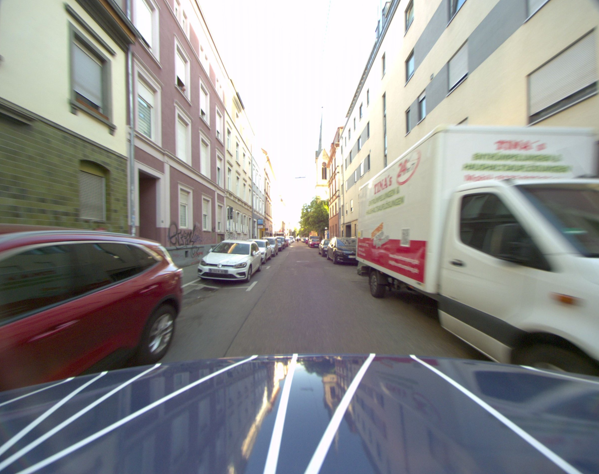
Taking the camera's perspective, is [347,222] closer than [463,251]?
No

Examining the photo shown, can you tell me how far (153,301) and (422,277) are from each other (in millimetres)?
3653

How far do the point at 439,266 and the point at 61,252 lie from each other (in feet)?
13.8

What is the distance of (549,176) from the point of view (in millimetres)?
3089

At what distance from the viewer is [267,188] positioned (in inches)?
1621

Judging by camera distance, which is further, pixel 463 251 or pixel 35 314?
pixel 463 251

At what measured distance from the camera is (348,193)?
28.5 m

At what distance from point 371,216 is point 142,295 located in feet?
17.1

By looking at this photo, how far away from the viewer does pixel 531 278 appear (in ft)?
6.22

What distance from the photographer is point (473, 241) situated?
2887 mm

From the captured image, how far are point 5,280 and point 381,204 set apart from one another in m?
5.56

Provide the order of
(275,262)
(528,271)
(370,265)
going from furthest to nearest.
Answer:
(275,262)
(370,265)
(528,271)

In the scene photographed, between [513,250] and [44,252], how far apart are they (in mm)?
4061

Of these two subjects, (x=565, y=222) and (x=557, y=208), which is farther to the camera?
(x=565, y=222)

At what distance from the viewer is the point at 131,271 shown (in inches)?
101

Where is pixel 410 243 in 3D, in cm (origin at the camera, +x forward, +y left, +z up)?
(382, -183, -10)

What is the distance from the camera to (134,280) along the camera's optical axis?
8.49 ft

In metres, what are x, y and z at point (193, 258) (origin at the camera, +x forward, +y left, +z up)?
(12.04, 5.67, -1.14)

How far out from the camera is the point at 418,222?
3.63 metres

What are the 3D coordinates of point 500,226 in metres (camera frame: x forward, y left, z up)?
(2.48, -2.14, 0.11)

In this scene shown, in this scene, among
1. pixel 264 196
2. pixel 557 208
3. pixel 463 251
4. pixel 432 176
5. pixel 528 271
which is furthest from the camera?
pixel 264 196

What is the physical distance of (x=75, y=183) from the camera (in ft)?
18.9

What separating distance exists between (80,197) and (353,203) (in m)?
23.0
